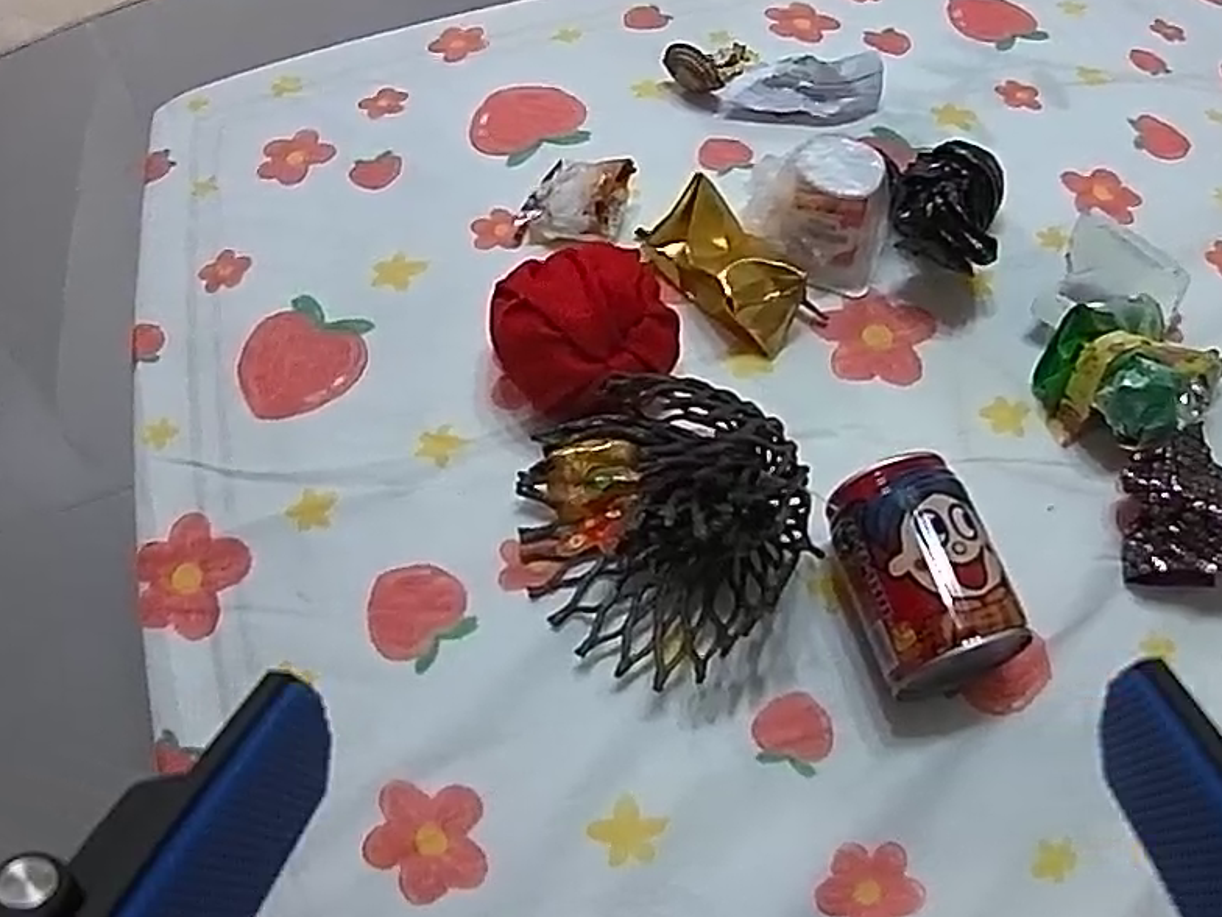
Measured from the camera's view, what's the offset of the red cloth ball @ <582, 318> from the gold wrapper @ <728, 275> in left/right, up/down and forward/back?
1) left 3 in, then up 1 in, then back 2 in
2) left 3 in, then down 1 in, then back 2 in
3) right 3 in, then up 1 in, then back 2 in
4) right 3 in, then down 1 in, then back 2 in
2) left 3 in, then down 1 in, then back 2 in
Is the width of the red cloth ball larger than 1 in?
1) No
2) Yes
2) Yes
